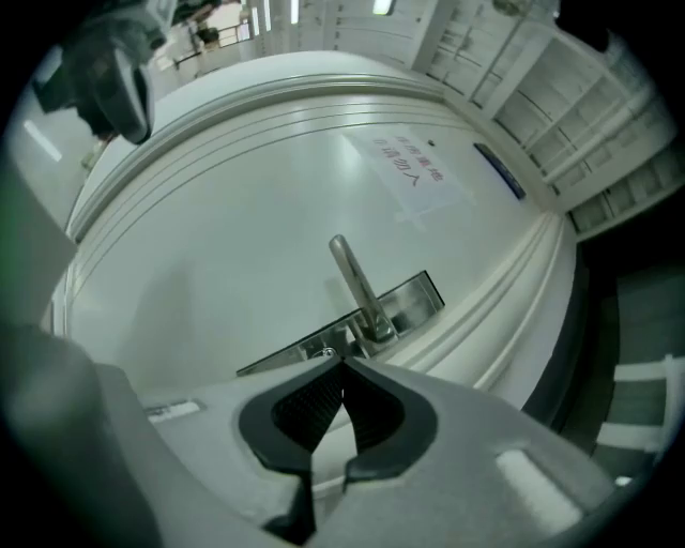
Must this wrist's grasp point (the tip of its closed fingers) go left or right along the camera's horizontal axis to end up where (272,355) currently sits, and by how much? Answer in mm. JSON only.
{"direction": "left", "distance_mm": 87}

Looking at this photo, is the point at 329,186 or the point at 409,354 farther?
the point at 329,186

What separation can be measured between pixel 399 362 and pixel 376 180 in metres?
0.317

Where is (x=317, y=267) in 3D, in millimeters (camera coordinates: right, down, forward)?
(-38, -12, 235)

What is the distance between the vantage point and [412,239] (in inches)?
10.27

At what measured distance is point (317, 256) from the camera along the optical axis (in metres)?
0.240

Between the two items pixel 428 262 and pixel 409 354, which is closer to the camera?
pixel 409 354

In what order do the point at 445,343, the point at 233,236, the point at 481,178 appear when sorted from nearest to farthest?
the point at 445,343, the point at 233,236, the point at 481,178

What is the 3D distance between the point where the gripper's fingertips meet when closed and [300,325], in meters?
0.118

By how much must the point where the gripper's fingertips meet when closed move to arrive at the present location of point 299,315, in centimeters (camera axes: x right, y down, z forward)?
(-5.3, 0.3, 10.9)

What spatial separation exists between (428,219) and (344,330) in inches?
9.76

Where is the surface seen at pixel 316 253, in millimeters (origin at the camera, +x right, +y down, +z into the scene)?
(-40, -33, 241)

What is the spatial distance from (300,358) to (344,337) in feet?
0.208

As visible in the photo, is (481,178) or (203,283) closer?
(203,283)

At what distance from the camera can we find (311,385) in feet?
0.219

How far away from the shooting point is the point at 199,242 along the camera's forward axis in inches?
8.96

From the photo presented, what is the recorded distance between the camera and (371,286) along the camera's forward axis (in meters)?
0.233

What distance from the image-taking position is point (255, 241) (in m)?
0.238

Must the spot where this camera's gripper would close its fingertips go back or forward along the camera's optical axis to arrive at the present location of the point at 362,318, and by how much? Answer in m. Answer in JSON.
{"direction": "forward", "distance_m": 0.107}

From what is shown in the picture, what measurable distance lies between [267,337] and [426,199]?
1.225 ft

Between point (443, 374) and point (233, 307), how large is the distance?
0.989ft

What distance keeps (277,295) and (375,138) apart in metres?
0.422

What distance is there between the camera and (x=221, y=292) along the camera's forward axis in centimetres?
21.2

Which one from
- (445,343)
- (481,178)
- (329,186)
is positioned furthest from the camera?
(481,178)

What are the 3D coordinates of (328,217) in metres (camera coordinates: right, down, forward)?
(-0.025, -0.095, 0.258)

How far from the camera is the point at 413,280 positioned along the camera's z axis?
235 mm

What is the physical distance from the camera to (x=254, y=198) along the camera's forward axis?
0.257 meters
